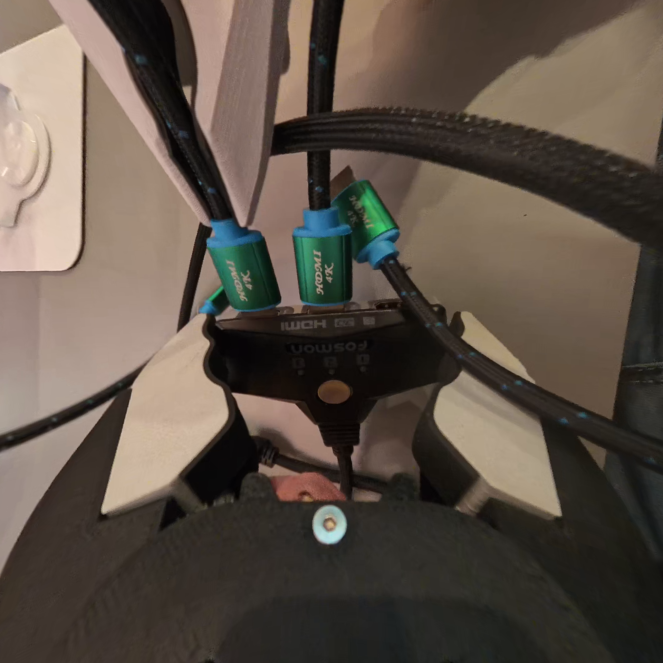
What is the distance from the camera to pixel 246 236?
0.310 feet

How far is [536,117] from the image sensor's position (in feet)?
0.472

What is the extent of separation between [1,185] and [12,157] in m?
0.040

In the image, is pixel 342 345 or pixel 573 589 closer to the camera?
pixel 573 589

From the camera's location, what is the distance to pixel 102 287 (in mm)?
257

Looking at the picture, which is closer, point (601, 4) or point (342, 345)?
point (342, 345)

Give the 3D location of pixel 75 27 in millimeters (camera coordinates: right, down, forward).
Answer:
(-60, -71, 65)

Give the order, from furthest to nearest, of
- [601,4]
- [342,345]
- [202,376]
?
[601,4], [342,345], [202,376]

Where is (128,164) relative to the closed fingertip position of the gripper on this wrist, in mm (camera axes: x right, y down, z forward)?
(-177, -135, 99)

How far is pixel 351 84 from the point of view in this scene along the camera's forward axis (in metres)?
0.175

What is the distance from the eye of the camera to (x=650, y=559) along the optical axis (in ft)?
0.157

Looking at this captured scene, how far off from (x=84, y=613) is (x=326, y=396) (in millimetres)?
86

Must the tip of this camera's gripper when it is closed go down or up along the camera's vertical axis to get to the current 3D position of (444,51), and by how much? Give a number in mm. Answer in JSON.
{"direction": "up", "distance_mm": 148}

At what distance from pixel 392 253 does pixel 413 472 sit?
0.447 ft

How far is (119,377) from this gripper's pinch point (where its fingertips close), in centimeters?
22.8

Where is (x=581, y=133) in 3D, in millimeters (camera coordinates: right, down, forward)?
(124, -98, 138)

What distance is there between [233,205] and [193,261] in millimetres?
148

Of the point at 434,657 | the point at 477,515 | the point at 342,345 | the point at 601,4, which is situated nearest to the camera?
the point at 434,657

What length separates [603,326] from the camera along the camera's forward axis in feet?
0.450

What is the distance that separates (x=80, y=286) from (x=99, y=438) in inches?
11.09

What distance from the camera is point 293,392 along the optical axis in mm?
119

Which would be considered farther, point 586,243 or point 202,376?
point 586,243

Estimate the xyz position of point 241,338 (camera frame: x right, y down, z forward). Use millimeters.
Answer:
(-36, 3, 112)

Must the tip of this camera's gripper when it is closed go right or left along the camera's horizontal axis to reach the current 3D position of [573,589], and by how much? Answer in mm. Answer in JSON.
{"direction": "right", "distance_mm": 38}

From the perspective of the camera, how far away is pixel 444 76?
158 mm

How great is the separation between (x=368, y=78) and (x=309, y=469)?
0.254 metres

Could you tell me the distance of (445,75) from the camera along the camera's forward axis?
0.157 m
